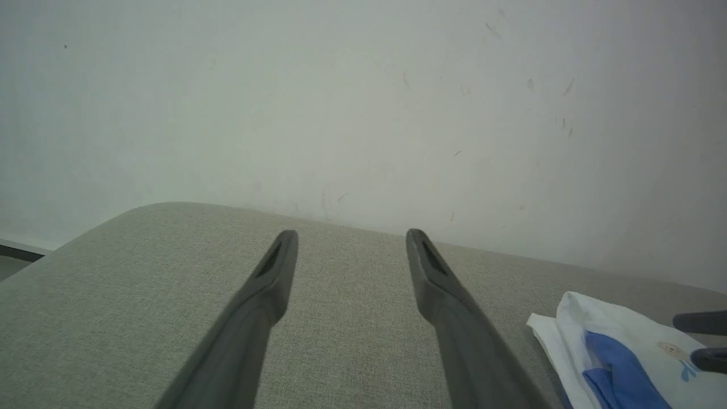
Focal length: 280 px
Roughly how far is the surface at (x=154, y=242) from the surface at (x=95, y=199) in the actual scene, in cm? Round it. Just the number.
Answer: 47
Depth check: is the surface at (x=95, y=199) in front of the garment at pixel (x=610, y=347) from the camera's point of view? Reply YES or NO.
Answer: NO
Distance, the garment at pixel (x=610, y=347) to the surface at (x=544, y=142), in cm? Round it. Just the number.
Answer: 37
how far away is the surface at (x=305, y=232) from the surface at (x=278, y=186)
(in cm) Round it. Just the number.
Answer: 22
Looking at this photo, what's the depth of the surface at (x=278, y=186), in cm? Round it. Just the number.
Answer: 56
What's the camera's distance to the surface at (x=65, y=107), in cm? Round it. Just the number.
Answer: 53
What's the z-distance of the surface at (x=305, y=232) from the camera, in cm? Round it. Just the number.
Answer: 37
For the log: distance between the surface at (x=65, y=107) and the surface at (x=632, y=16), in cm? Round it. Just the number.
Answer: 102
